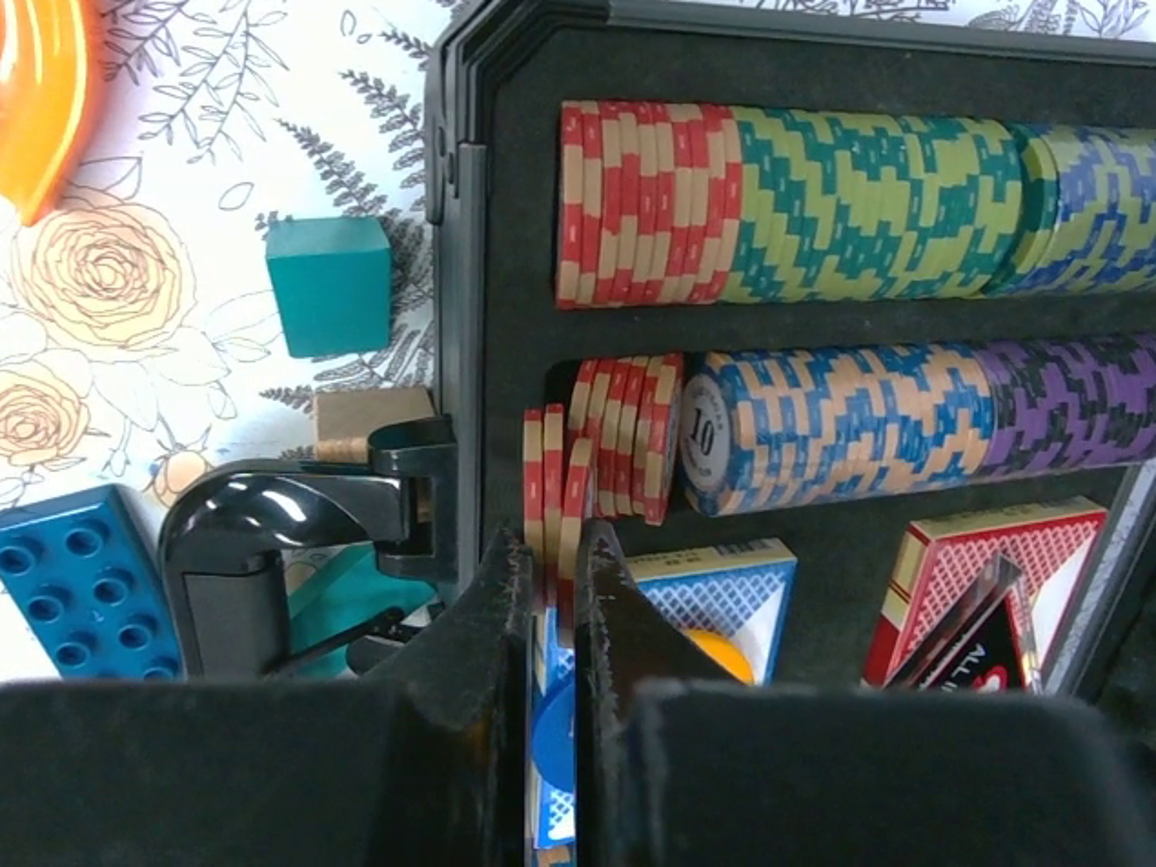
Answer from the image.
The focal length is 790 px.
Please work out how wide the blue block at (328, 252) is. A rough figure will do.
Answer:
25 millimeters.
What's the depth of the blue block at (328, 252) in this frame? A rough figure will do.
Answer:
161 millimeters.
